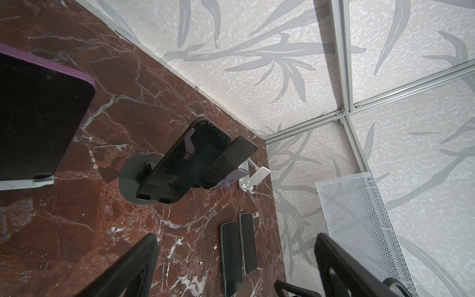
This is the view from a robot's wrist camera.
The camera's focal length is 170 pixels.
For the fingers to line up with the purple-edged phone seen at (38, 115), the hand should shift 157 millimetres left.
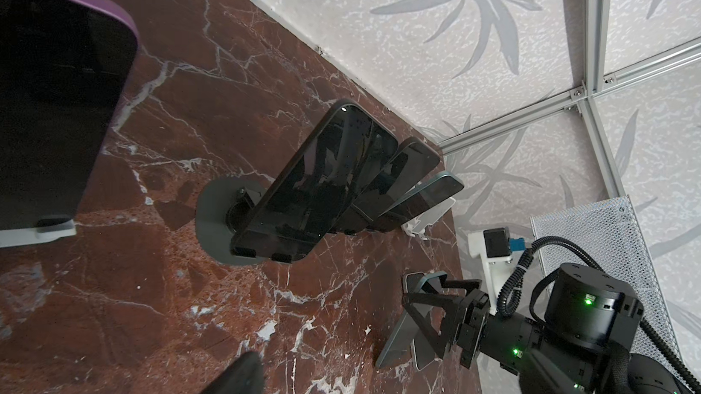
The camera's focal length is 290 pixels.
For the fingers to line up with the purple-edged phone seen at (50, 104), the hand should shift 138 millimetres left.
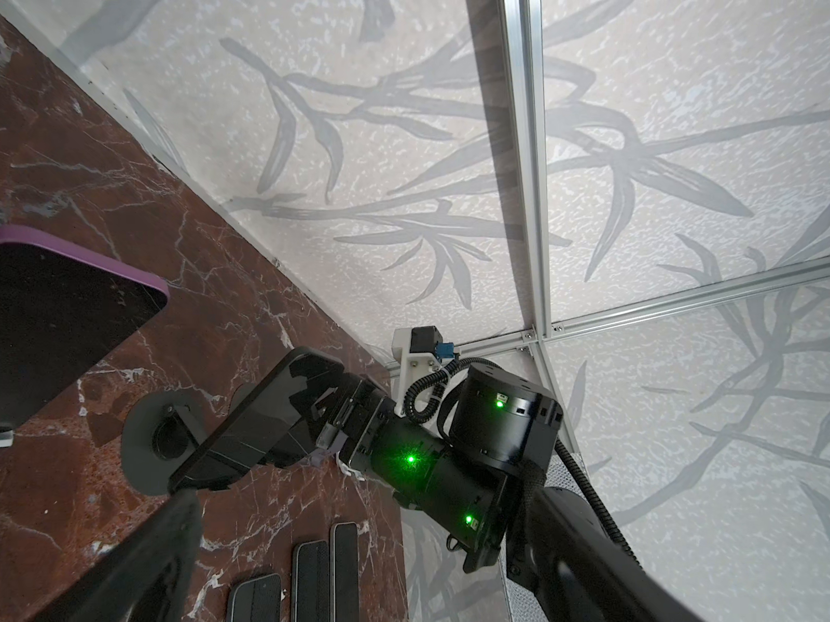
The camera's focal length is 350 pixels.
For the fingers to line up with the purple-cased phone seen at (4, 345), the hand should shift 160 millimetres left.
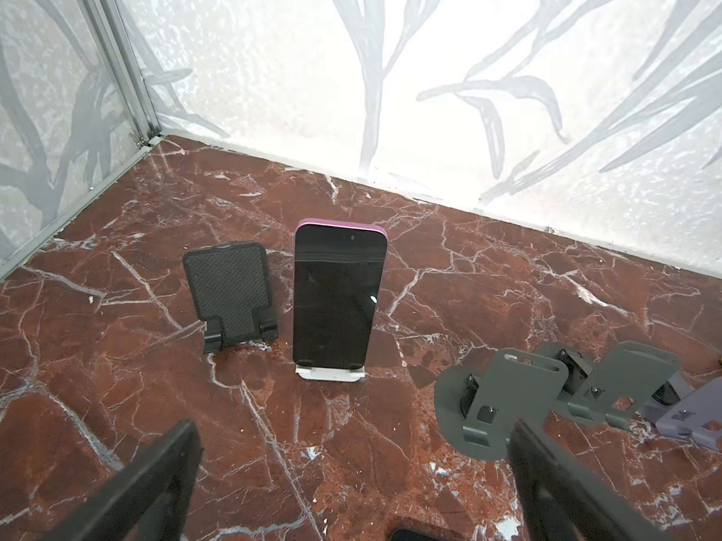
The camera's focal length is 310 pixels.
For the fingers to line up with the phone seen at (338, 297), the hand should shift 11 millimetres left.
